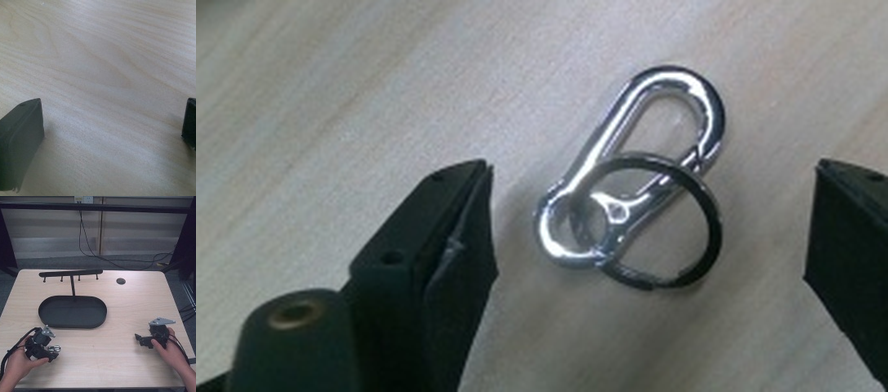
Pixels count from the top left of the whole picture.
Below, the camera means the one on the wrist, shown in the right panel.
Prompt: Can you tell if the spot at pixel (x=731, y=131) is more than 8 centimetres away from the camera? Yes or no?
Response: Yes.

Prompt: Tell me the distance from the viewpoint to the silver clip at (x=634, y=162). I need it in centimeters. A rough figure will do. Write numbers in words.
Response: Twelve centimetres.

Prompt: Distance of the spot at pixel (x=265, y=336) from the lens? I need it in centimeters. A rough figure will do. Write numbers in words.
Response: Seven centimetres.

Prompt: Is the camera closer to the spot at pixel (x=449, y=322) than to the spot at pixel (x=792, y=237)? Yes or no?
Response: Yes.

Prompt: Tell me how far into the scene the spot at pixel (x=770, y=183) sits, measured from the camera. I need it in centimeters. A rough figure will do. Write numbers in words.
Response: Twelve centimetres.

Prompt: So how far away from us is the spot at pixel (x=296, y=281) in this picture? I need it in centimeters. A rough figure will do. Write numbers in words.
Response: Twelve centimetres.

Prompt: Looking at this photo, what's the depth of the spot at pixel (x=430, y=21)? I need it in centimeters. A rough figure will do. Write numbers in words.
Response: Thirteen centimetres.

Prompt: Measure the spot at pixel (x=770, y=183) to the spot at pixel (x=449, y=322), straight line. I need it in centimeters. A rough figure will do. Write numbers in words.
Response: Eight centimetres.

